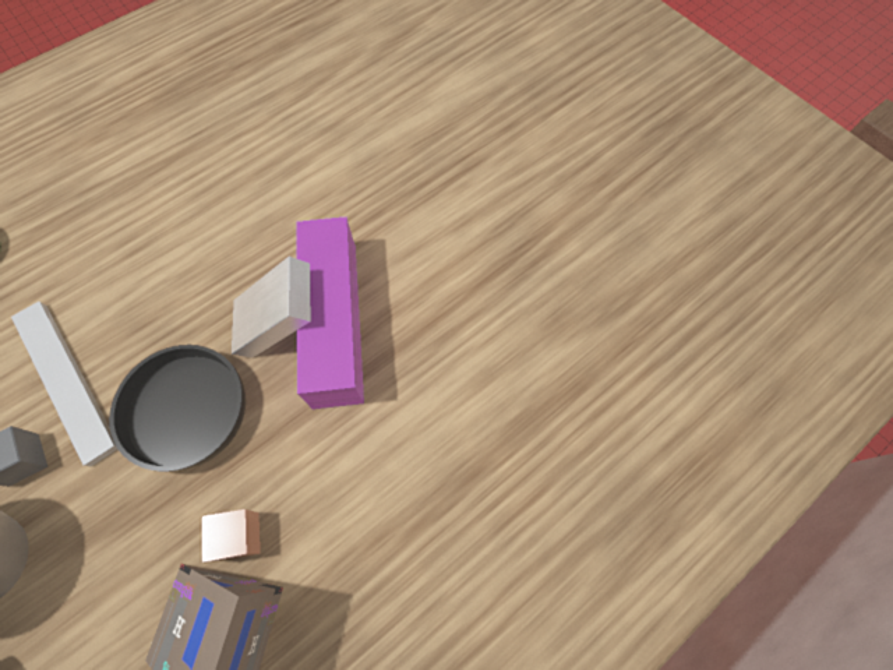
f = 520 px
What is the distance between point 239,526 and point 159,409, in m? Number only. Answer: 0.107
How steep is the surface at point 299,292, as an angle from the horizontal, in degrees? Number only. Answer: 47
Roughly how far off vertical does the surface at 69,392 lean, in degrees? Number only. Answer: 90
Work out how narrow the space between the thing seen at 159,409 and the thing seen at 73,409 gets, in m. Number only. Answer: 0.006
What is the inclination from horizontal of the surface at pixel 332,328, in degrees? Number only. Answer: 0
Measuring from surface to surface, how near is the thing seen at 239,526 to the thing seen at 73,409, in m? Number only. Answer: 0.087
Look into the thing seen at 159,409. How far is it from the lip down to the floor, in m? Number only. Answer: 0.013
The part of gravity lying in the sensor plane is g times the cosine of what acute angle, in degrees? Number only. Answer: 67
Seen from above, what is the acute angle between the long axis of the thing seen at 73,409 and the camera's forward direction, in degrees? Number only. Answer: 37
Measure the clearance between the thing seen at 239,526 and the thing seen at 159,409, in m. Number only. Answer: 0.035
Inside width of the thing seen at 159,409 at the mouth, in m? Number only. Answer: 0.079
